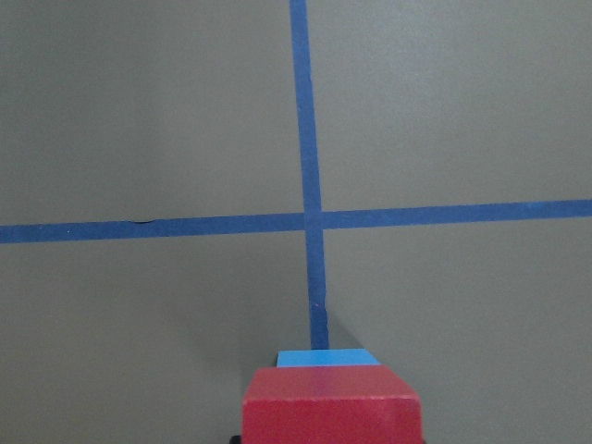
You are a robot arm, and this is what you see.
The z-distance from the camera to the spot at [398, 78] is 0.251 meters.
Along the camera's viewing axis, the spot at [81, 30] is 0.251 meters out.
The direct distance between the spot at [435, 391] and the spot at [233, 414] works out to 0.111 meters.
Relative to the camera, the spot at [262, 21] sits at a depth of 0.253 meters.
